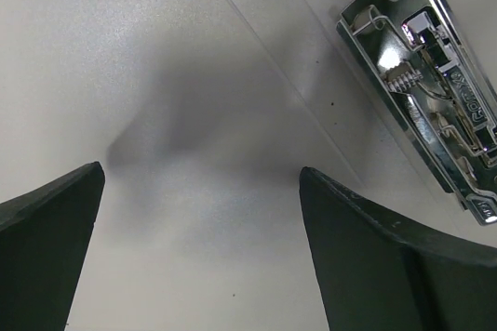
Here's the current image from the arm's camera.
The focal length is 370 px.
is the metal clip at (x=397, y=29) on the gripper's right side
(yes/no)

yes

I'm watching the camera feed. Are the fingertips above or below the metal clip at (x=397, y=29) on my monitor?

below

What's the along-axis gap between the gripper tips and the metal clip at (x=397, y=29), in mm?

around 25 millimeters

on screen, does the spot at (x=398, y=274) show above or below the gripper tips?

below

